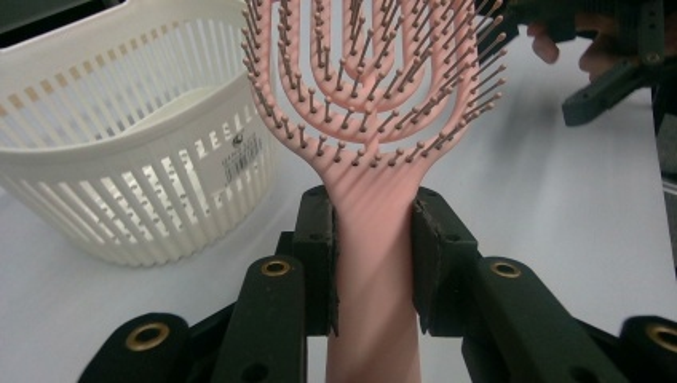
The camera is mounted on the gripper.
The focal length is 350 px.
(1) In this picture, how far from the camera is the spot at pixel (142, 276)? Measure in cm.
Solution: approximately 20.4 cm
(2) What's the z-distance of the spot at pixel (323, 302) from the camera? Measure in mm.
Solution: approximately 78 mm
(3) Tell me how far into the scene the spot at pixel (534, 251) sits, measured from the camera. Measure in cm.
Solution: approximately 22.9 cm
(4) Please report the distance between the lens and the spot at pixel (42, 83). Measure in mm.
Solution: approximately 183 mm
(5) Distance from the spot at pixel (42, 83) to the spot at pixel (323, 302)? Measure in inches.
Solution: approximately 8.1 in
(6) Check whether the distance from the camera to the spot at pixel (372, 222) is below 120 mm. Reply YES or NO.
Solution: YES
